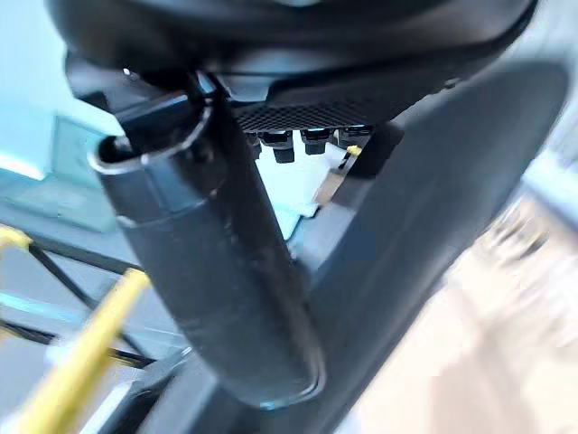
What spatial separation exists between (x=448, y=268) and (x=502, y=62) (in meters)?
0.09

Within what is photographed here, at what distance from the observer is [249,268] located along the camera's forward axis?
2.31 inches

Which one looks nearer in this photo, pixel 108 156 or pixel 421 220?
pixel 108 156

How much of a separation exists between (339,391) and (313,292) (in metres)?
0.05

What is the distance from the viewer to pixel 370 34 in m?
0.04

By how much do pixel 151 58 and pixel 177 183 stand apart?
22 millimetres

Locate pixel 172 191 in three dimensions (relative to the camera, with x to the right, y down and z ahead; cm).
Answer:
(-2.0, -0.6, 4.7)

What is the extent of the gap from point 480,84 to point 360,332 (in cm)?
12.2

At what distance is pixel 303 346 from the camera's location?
0.257ft

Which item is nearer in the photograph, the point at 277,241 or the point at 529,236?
the point at 277,241

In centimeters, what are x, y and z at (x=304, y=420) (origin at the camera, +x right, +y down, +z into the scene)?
(0.8, 8.9, 12.3)

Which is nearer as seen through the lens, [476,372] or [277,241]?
[277,241]

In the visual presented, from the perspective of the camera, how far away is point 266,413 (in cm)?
11.7

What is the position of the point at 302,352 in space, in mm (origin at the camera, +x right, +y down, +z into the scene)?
(4, 37, 78)

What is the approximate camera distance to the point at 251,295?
0.06m

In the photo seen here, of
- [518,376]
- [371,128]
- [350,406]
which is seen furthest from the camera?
[518,376]

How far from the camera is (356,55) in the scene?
4.7 cm

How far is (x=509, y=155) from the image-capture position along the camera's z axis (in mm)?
129

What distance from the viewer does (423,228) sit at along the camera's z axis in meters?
0.12

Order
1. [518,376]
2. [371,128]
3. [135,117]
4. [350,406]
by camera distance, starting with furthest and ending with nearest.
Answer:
[518,376], [350,406], [371,128], [135,117]

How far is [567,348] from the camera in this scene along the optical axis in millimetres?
281
